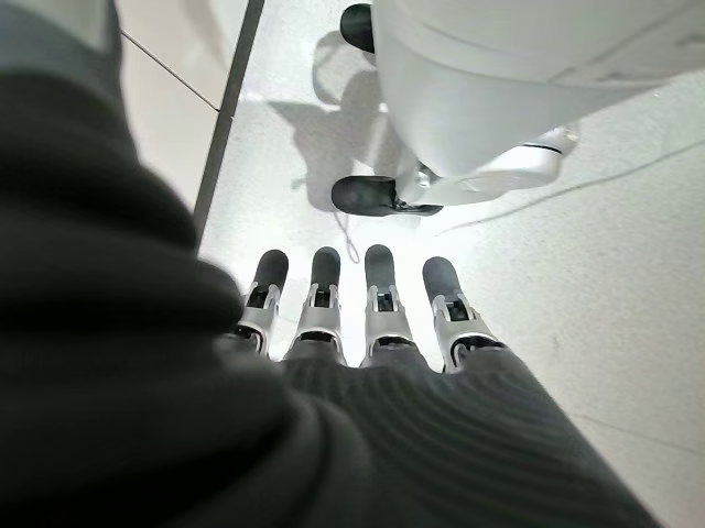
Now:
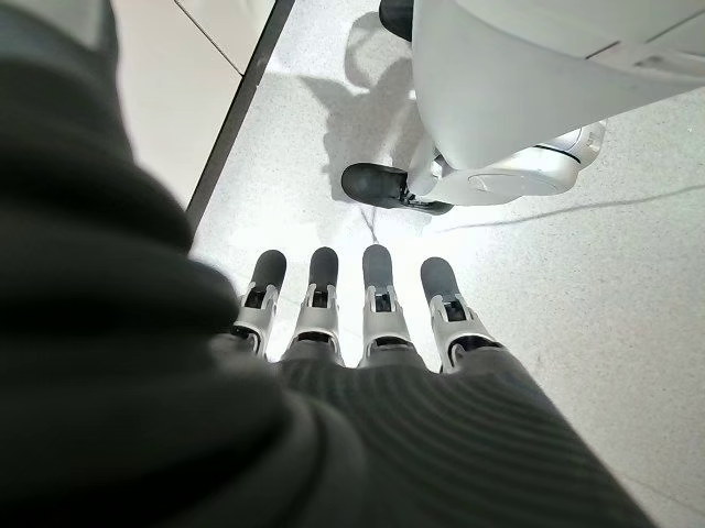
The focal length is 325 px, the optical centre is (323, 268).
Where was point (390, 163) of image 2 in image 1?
[376, 172]
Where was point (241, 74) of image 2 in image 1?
[217, 109]
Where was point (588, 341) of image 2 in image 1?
[599, 315]
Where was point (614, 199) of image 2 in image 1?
[597, 173]
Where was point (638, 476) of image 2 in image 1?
[671, 440]
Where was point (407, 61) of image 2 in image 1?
[374, 73]
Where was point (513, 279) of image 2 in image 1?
[515, 266]
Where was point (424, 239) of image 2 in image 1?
[420, 238]
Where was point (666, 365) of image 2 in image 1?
[678, 325]
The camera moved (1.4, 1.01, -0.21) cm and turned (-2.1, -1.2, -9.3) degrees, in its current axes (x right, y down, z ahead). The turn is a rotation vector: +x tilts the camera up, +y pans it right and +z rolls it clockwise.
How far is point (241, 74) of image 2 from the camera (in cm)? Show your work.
Same point in image 1: (217, 109)
Lens distortion: small
Without the rotation = (217, 109) rotated by (2.1, 1.2, 9.3) degrees = (251, 80)
Parallax in x = 251 - 241 = 10 px
Pixels from centre = 251 - 323 = -72 px
Depth = (focal length * move right - pixels from centre * move ahead) / parallax = (325 * 1.4 - (-72) * (-0.21)) / 10 = (455 - 15.12) / 10 = 439.88 / 10 = 44.0 cm
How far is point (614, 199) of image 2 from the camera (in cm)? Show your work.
Same point in image 1: (597, 173)
Lens distortion: small
Without the rotation = (597, 173) rotated by (2.1, 1.2, 9.3) degrees = (625, 206)
Parallax in x = 625 - 614 = 11 px
Pixels from centre = 625 - 323 = 302 px
Depth = (focal length * move right - pixels from centre * move ahead) / parallax = (325 * 1.4 - 302 * (-0.21)) / 11 = (455 - (-63.42)) / 11 = 518.42 / 11 = 47.1 cm
